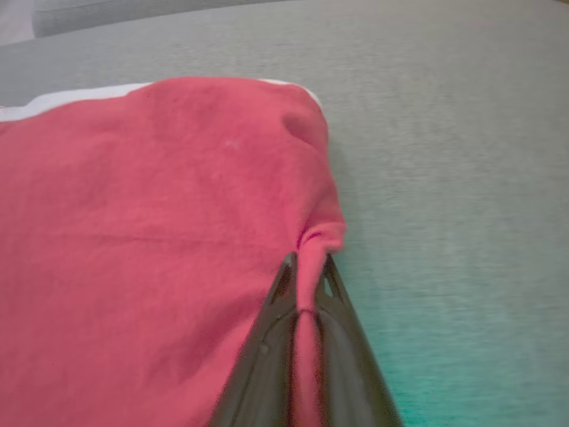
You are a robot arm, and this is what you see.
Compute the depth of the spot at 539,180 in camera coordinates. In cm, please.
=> roughly 14.0 centimeters
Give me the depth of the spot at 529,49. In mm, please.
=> roughly 207 millimeters
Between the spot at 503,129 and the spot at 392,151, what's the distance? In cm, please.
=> roughly 6.9 centimeters
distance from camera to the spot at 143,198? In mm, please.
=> roughly 145 millimeters
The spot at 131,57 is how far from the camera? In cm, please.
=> roughly 22.7 centimeters
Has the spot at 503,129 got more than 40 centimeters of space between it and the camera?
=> no
